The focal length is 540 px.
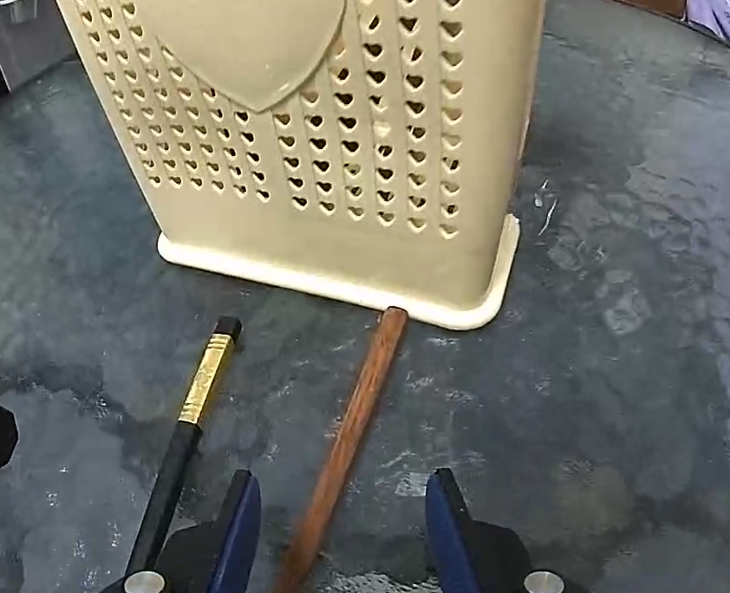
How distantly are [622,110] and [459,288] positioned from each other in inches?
7.76

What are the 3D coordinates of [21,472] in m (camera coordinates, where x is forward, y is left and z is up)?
(0.142, 0.113, -0.056)

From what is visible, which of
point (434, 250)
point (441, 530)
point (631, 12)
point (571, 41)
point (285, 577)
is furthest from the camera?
point (631, 12)

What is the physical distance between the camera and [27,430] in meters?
0.153

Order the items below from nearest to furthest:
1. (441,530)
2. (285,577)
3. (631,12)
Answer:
1. (441,530)
2. (285,577)
3. (631,12)

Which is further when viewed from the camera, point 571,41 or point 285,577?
point 571,41

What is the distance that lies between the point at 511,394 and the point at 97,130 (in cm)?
29.0

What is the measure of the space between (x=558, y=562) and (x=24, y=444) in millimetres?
170

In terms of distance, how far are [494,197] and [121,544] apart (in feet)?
0.455

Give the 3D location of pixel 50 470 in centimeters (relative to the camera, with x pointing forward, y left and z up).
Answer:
(14.3, 10.0, -5.4)

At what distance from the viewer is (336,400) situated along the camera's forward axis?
6.12 inches

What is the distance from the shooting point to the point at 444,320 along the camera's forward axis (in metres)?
0.167

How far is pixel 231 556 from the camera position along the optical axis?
8.2 centimetres

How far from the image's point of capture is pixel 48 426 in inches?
6.05

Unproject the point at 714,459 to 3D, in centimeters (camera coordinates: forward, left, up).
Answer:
(13.1, -10.7, -4.7)

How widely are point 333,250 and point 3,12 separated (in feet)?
2.623

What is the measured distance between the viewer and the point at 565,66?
315 mm

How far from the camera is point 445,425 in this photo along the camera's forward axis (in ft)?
0.485

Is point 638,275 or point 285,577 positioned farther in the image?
point 638,275

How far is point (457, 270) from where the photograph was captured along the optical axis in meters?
0.155

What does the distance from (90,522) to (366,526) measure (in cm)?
8.1

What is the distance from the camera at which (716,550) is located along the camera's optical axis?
11.3cm

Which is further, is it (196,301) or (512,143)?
(196,301)
